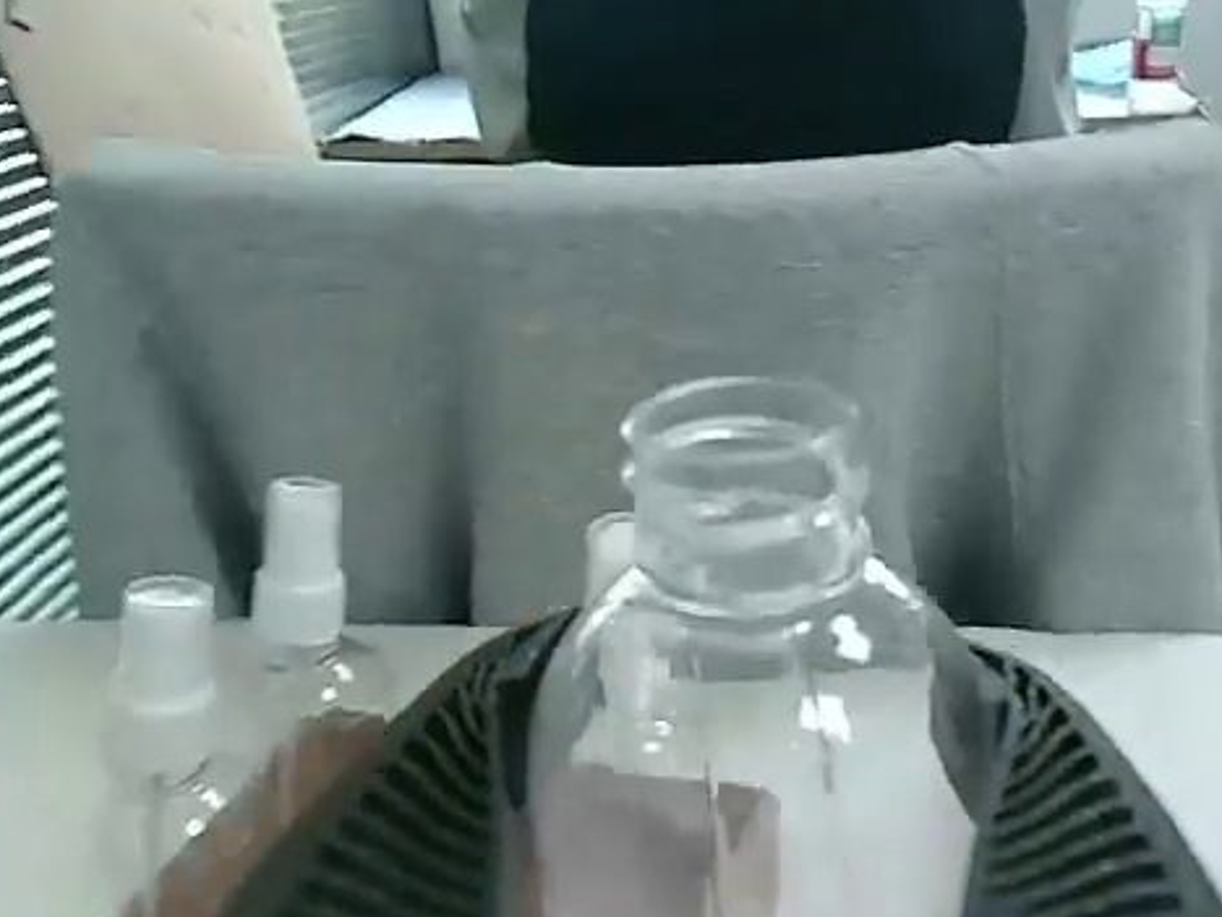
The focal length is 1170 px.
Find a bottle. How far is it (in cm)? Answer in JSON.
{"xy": [740, 782], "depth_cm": 11.1}
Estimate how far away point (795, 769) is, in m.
0.112
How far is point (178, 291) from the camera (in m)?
0.489
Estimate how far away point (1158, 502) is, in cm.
53.2
